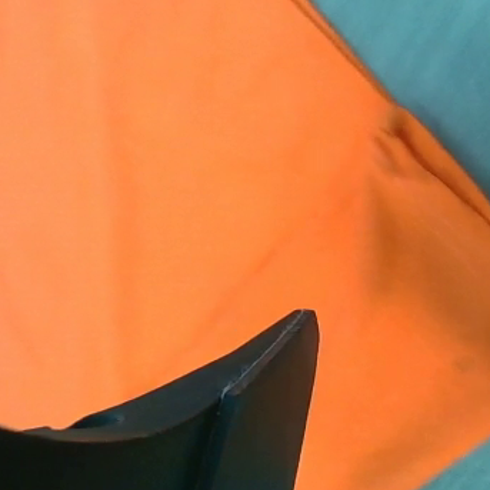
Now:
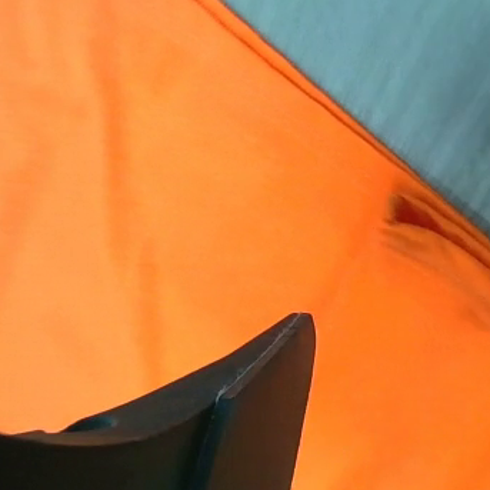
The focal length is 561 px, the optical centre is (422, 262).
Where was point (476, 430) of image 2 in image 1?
out of view
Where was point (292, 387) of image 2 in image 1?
on the gripper
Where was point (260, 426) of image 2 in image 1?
on the gripper
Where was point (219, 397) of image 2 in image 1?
on the gripper
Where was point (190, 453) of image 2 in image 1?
on the gripper
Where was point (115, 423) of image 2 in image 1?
on the gripper
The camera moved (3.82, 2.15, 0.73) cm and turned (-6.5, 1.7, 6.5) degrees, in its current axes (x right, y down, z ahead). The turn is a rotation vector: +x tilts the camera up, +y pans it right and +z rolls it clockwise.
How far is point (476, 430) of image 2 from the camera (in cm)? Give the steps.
Same point in image 1: out of view, so can't triangulate
Estimated depth ~ 22.9 cm
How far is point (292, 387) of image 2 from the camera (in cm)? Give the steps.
Same point in image 1: it moves with the camera, so can't triangulate
Estimated depth ~ 12.5 cm
